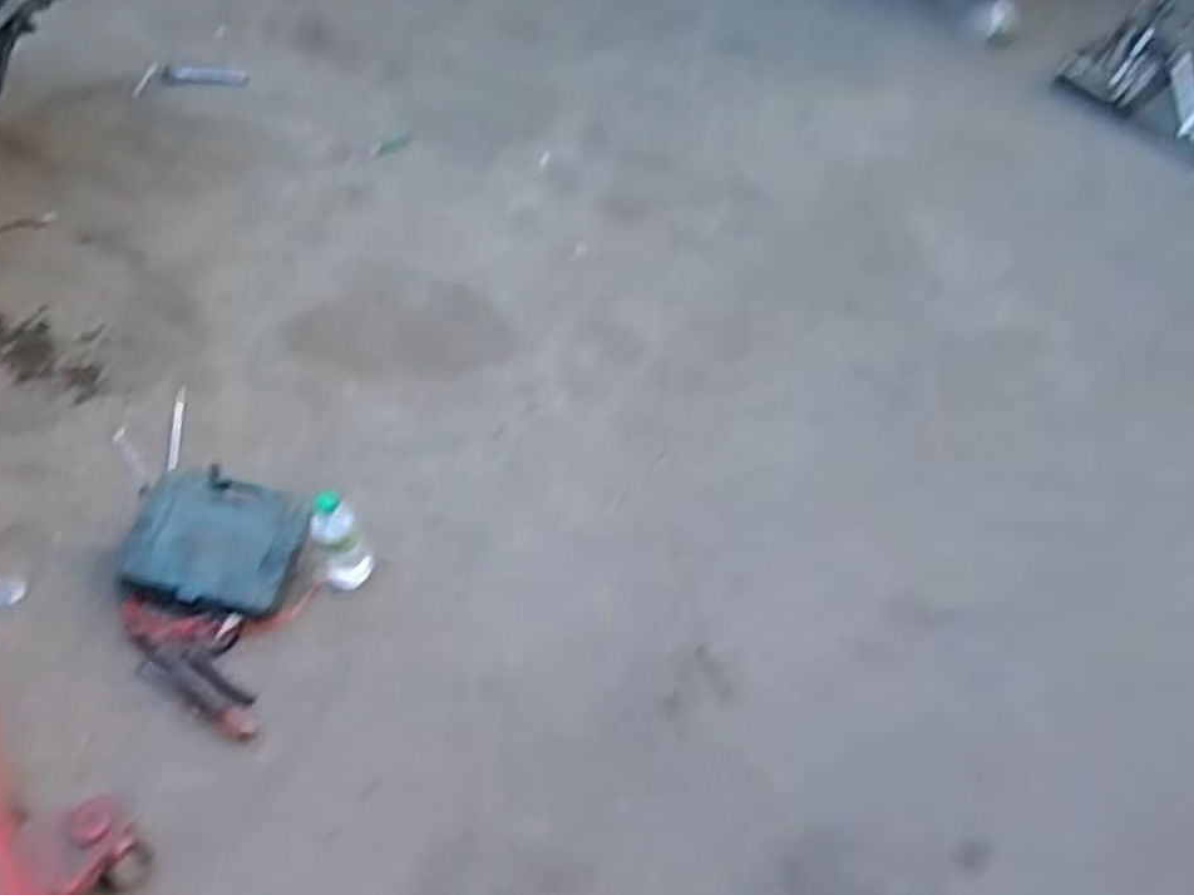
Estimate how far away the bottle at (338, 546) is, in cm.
131.6
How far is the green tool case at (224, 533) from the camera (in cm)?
136.5
